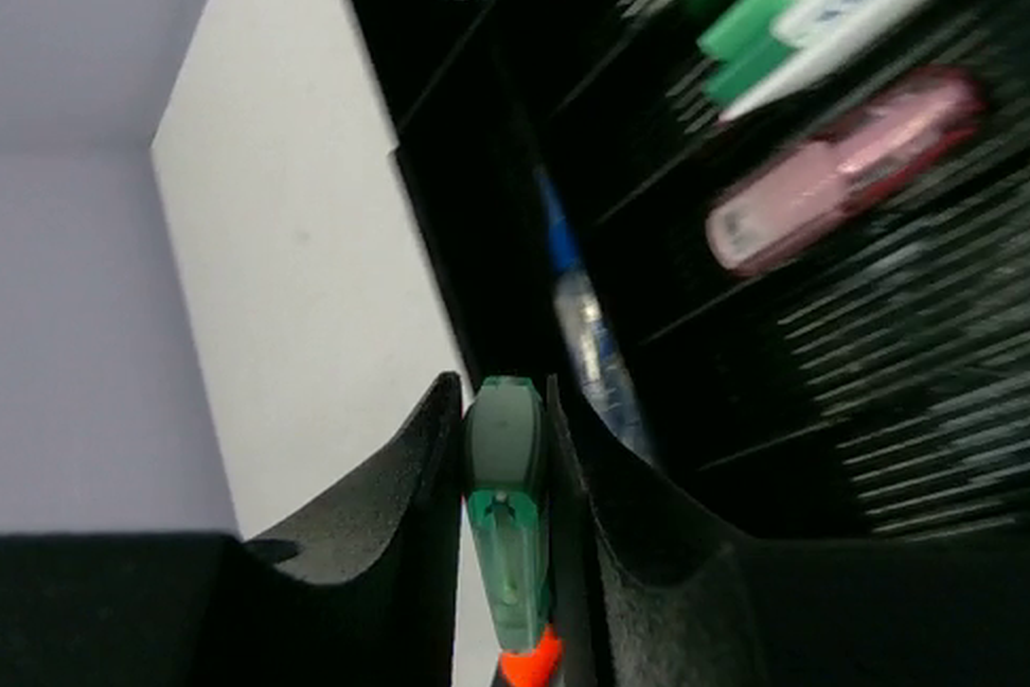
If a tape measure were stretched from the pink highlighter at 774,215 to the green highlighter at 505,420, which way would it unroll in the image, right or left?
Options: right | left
left
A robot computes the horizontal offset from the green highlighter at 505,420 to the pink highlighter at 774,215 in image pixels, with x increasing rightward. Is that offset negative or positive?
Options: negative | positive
positive
